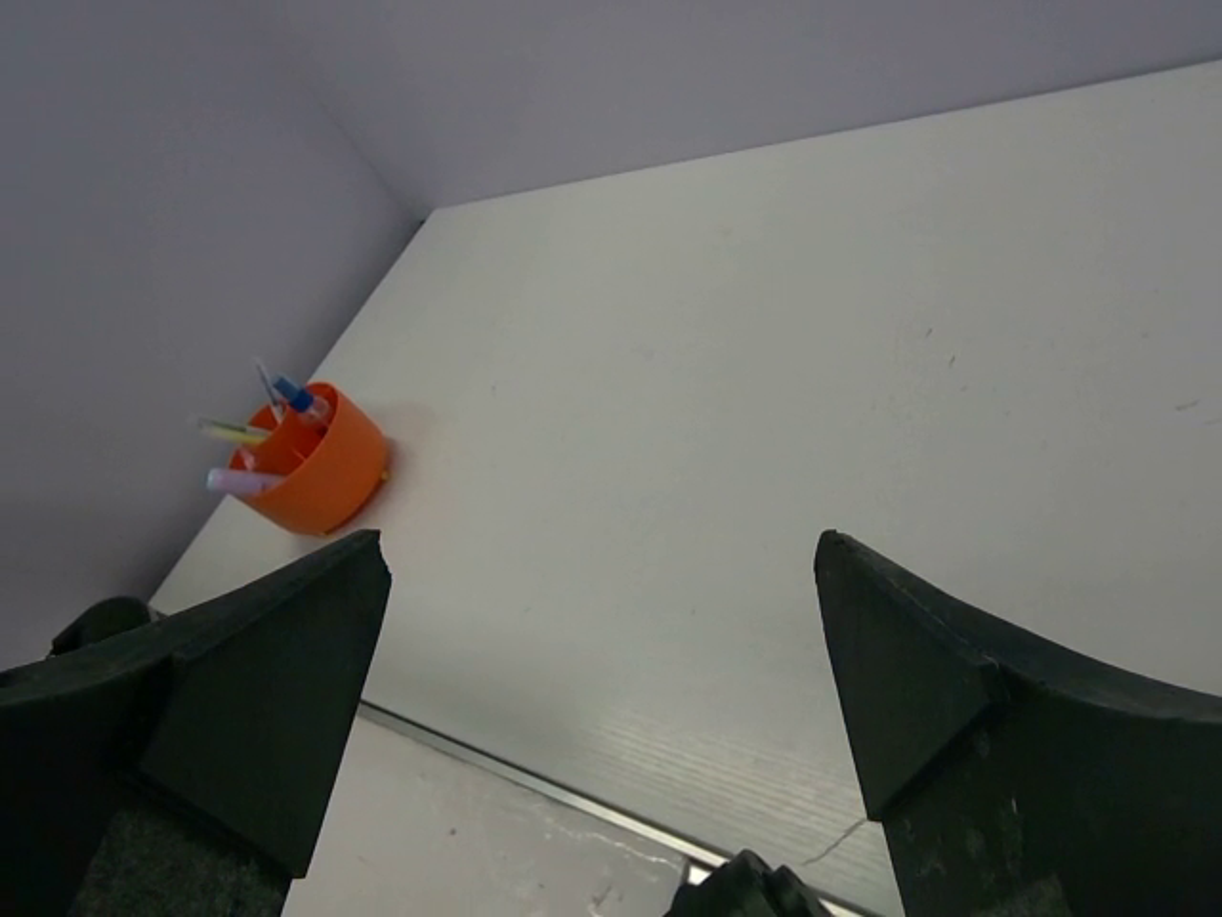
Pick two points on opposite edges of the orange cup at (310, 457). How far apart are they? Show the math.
True span ≈ 13.9 cm
Edge pixels: (258, 511), (359, 409)
Apparent span = √((359 − 258)² + (511 − 409)²) = 144 px
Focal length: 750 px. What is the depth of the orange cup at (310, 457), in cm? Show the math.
Distance from the camera = focal length × true span / apparent span = 750 × 13.9 / 144 = 72.4 cm
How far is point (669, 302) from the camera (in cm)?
75.8
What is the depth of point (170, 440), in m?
0.935
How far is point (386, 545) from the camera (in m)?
0.739
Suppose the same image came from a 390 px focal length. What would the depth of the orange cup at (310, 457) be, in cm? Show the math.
Distance from the camera = focal length × true span / apparent span = 390 × 13.9 / 144 = 37.6 cm
